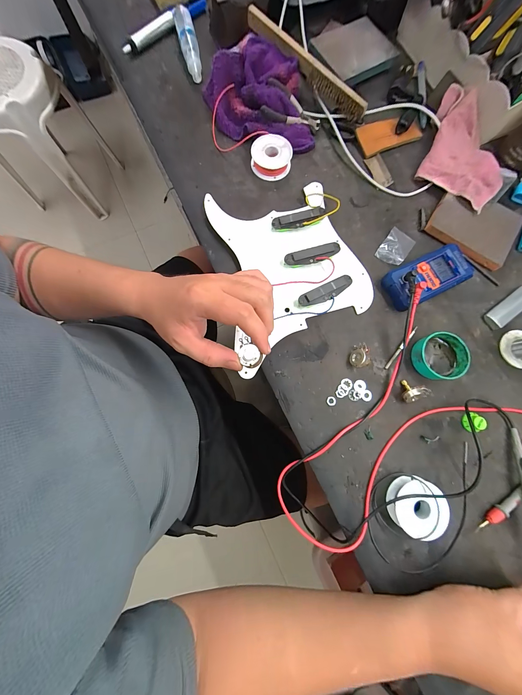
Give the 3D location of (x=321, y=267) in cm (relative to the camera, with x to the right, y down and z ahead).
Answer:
(8.8, -11.6, 35.6)

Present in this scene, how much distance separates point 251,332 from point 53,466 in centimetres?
20.6

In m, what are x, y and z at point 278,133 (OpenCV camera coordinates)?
(0.027, -0.330, 0.376)

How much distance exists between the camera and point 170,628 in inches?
9.59

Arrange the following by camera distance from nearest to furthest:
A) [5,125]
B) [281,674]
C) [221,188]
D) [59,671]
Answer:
[59,671]
[281,674]
[221,188]
[5,125]

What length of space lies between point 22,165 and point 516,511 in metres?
1.67

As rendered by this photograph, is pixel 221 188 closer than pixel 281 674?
No

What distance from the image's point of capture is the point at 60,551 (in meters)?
0.18

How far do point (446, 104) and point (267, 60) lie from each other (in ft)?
0.96

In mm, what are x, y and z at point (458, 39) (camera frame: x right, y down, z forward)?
(306, -477, 378)

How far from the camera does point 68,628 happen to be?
167mm

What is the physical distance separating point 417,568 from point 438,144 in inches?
23.22

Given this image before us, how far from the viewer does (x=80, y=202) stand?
3.607 ft

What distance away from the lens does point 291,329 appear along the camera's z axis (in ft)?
1.08

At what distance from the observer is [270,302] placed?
23.7cm

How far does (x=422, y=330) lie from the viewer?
1.129ft

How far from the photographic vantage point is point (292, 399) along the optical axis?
32.1cm

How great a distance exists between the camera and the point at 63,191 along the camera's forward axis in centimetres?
104.5

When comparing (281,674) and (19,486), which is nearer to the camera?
(19,486)

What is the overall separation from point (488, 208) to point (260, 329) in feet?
1.37

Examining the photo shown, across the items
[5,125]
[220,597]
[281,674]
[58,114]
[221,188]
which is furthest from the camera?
[58,114]

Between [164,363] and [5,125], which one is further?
[5,125]

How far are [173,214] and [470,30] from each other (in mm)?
1192
